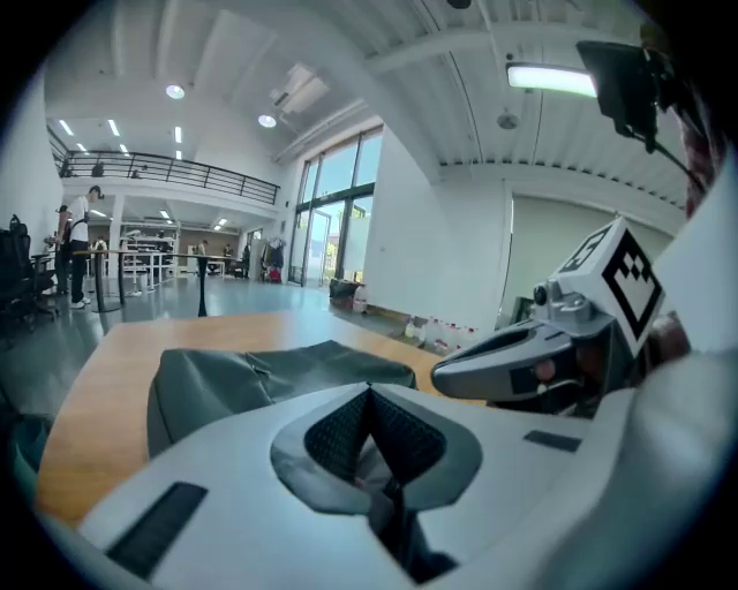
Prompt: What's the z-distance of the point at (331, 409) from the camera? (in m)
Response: 0.08 m.

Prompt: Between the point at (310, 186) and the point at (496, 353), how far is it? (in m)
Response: 5.94 m.

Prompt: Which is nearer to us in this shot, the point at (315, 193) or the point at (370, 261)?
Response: The point at (370, 261).

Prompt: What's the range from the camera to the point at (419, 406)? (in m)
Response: 0.08 m.

